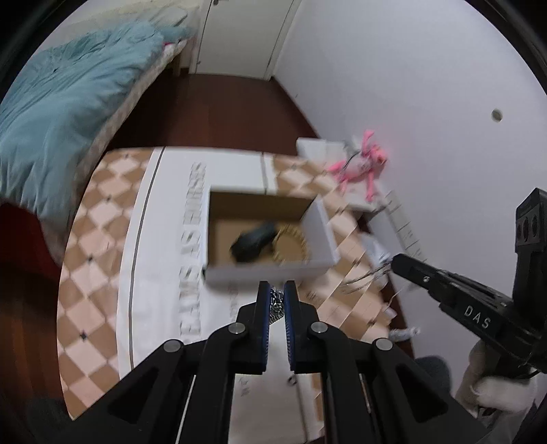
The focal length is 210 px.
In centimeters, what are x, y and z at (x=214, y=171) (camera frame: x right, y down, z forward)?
(-12.2, -12.2, 39.9)

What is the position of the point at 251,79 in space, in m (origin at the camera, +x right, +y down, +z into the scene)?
(-0.267, -1.718, 1.894)

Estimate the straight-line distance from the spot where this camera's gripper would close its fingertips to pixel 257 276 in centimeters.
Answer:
15.2

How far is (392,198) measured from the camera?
84.5 cm

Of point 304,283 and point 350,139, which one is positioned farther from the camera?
point 350,139

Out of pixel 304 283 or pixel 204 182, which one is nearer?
pixel 304 283

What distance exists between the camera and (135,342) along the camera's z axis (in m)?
0.205

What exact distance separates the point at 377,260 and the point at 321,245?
568 mm

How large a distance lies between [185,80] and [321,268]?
2198mm

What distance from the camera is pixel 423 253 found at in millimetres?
707

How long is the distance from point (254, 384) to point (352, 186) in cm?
92.4

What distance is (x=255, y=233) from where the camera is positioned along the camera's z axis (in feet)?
0.955

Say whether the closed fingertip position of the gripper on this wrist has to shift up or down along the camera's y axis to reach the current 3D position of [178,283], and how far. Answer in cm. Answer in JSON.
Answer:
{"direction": "down", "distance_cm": 3.8}

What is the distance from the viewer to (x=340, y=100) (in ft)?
3.536

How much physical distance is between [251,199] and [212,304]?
0.167 metres

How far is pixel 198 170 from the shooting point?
1.274ft

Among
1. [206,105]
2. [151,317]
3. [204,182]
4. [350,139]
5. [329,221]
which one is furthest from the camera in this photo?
[206,105]

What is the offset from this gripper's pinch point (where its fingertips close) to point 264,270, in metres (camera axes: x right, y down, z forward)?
(-0.013, 0.013, 0.128)

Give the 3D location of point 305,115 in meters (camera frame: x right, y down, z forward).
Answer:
(0.242, -0.929, 1.483)

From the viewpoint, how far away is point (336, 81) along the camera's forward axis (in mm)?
1058

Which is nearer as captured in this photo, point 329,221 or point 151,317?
point 151,317

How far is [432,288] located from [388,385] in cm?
11.9

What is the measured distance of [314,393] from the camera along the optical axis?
0.238 metres

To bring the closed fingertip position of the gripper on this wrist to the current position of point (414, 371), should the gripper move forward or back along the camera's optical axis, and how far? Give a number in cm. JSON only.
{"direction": "back", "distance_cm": 8.6}

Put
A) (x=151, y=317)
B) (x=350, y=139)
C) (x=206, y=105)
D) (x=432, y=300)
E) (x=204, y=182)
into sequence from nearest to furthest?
(x=151, y=317) < (x=204, y=182) < (x=432, y=300) < (x=350, y=139) < (x=206, y=105)

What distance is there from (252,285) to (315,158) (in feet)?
2.705

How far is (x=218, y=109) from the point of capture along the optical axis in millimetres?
1346
